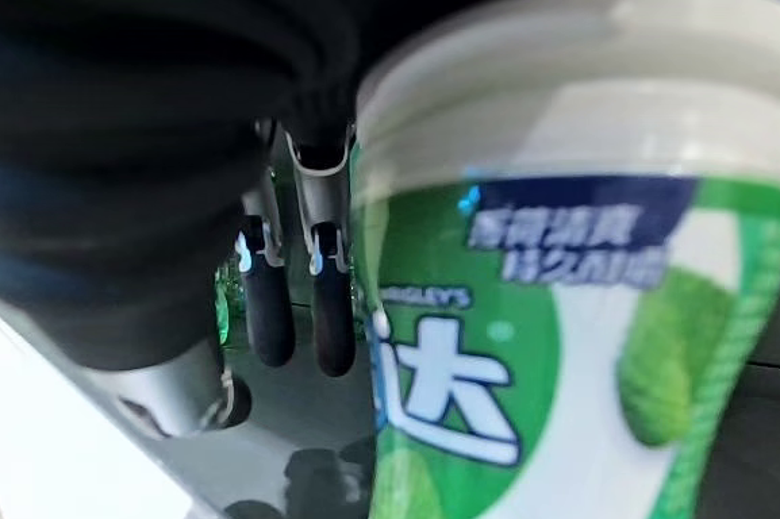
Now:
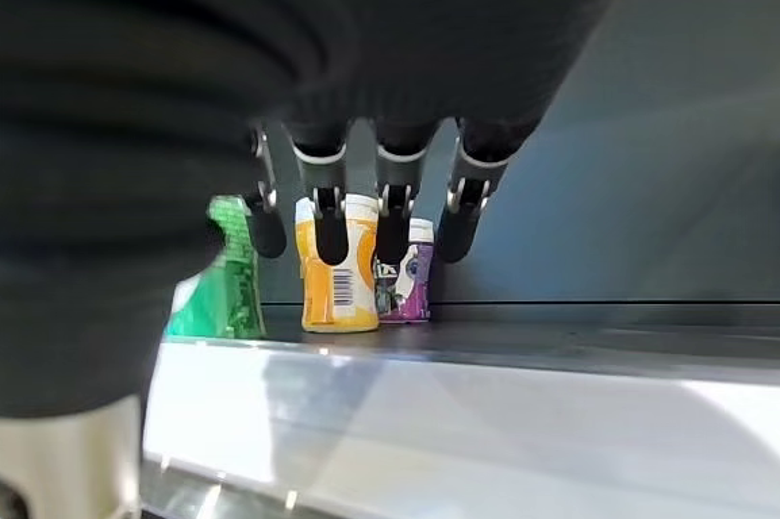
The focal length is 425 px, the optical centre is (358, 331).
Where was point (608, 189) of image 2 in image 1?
out of view
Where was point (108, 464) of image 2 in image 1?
moved
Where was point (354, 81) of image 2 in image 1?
moved
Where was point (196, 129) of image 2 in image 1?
on the gripper
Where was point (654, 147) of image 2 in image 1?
out of view
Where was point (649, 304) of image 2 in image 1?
out of view
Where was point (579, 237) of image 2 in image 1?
out of view
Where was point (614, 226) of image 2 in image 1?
out of view
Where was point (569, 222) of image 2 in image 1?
out of view
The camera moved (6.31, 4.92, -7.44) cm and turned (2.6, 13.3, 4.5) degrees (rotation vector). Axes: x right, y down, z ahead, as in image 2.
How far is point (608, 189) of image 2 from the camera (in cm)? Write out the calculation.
In image 1: out of view, so can't triangulate
Depth by eye ≈ 32.3 cm
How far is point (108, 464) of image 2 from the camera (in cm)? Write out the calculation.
In image 1: it moved, so can't triangulate
Depth by eye ≈ 6.3 cm
